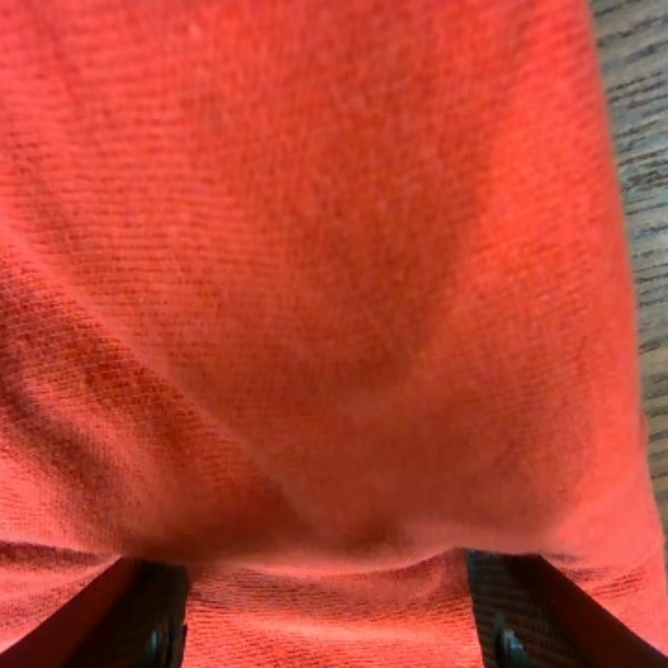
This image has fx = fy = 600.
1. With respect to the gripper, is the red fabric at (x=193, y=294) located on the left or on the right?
To bring the tool in line with the red fabric at (x=193, y=294), nudge it left.
